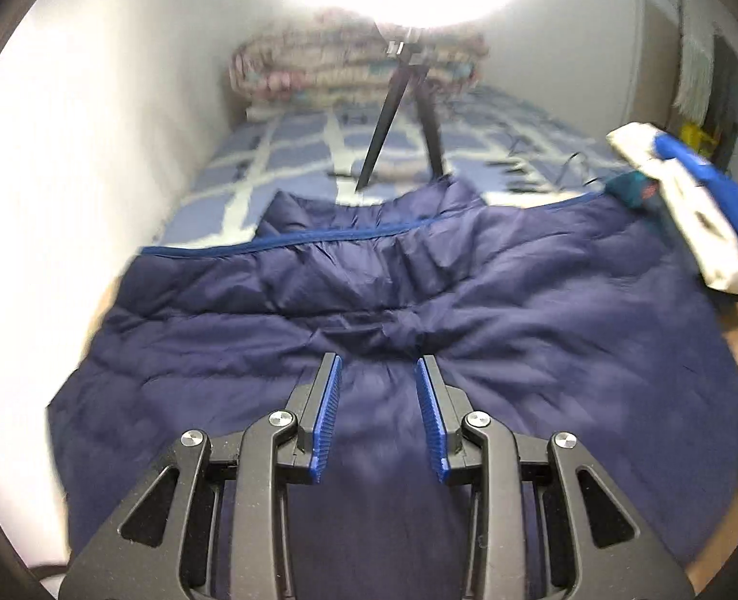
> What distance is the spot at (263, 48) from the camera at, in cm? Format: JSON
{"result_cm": 49.5}
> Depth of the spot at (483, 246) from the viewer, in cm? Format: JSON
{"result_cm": 22.0}
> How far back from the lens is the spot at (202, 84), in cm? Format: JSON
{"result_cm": 46.9}
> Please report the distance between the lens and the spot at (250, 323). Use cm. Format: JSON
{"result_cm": 18.2}
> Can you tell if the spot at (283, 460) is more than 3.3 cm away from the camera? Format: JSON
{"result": true}
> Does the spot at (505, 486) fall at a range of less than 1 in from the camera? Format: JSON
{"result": false}
